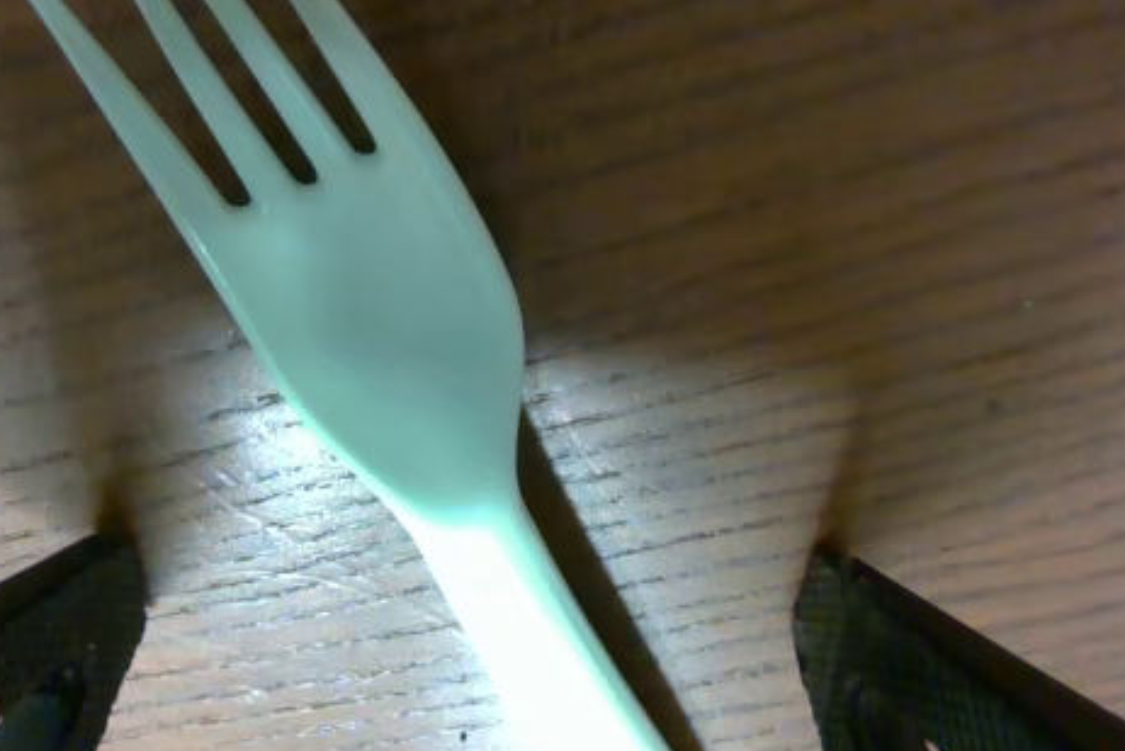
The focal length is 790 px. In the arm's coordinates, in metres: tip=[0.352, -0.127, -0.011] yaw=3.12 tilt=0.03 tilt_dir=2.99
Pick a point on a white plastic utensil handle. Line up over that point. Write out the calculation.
White plastic utensil handle: pixel (572, 706)
Spot straight below the gripper: (462, 607)
Offset right in the picture ≈ 0.014 m
Offset up in the picture ≈ -0.016 m
Picture right, in the arm's axes = (cos(yaw), sin(yaw)) = (cos(3.12), sin(3.12)) = (-1.000, 0.022)
Picture up, in the arm's axes = (-sin(yaw), cos(yaw)) = (-0.022, -1.000)
Move = offset right * picture right + offset up * picture up = 0.014 * (-1.000, 0.022) + (-0.016) * (-0.022, -1.000) = (-0.014, 0.016) m
New position = tip + move = (0.352, -0.127) + (-0.014, 0.016) = (0.338, -0.111) m
Length of the move = sqrt((-0.014)^2 + 0.016^2) = 0.021 m
Lined up to begin with (within 0.02 m)? 0.021 >= 0.02, so no
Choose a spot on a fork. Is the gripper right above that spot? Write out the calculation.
Fork: pixel (355, 270)
Spot straight below the gripper: (462, 607)
Offset right in the picture ≈ -0.010 m
Offset up in the picture ≈ 0.045 m
Picture right, in the arm's axes = (cos(yaw), sin(yaw)) = (cos(3.12), sin(3.12)) = (-1.000, 0.022)
Picture up, in the arm's axes = (-sin(yaw), cos(yaw)) = (-0.022, -1.000)
Move = offset right * picture right + offset up * picture up = -0.010 * (-1.000, 0.022) + 0.045 * (-0.022, -1.000) = (0.009, -0.045) m
New position = tip + move = (0.352, -0.127) + (0.009, -0.045) = (0.361, -0.172) m
Length of the move = sqrt(0.009^2 + (-0.045)^2) = 0.046 m
Lined up (within 0.02 m)? 0.046 >= 0.02, so no
